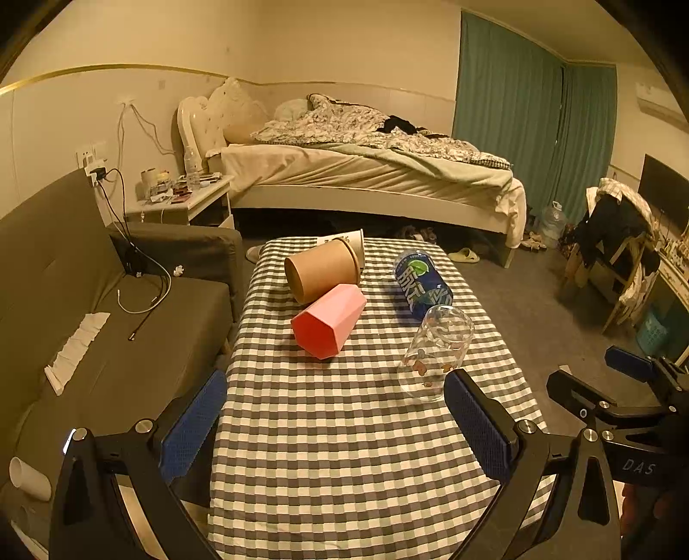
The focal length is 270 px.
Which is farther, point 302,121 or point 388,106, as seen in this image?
point 388,106

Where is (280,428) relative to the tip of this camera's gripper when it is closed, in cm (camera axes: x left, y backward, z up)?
(5.5, -11.3, -10.2)

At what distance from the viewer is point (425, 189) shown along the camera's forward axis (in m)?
1.316

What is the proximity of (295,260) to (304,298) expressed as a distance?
0.052 metres

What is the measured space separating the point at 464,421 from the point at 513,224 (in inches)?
66.80

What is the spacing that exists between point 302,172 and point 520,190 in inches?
51.51

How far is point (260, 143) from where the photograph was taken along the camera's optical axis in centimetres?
133.9

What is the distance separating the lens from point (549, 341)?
102.9cm

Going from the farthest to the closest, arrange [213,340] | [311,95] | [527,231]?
[527,231]
[311,95]
[213,340]

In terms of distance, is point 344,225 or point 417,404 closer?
point 417,404

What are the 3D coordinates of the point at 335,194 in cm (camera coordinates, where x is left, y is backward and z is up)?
(-0.3, -136.1, 54.2)

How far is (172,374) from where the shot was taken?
49.8 cm

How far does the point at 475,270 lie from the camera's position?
59.17 inches

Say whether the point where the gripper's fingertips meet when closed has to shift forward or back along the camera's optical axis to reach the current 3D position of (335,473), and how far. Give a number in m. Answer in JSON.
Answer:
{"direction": "forward", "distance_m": 0.079}

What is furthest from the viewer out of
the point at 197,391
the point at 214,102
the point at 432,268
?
the point at 214,102

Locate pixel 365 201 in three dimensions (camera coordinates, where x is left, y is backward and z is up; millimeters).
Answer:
(-167, -1378, 507)

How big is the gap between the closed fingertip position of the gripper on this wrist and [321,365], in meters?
0.189

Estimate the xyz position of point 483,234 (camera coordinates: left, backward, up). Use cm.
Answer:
(-115.7, -179.4, 46.7)

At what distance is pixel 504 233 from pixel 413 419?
160.9 centimetres

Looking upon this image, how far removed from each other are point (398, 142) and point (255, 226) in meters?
1.066

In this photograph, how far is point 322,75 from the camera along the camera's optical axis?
6.623ft

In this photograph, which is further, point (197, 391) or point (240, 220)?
point (240, 220)

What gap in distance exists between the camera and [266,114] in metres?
2.164

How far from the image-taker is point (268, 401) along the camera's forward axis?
0.267 metres

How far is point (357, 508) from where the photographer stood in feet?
0.595

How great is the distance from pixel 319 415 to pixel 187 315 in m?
0.545

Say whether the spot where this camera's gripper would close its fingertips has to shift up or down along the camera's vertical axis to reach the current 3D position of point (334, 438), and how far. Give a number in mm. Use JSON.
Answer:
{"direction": "down", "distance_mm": 110}
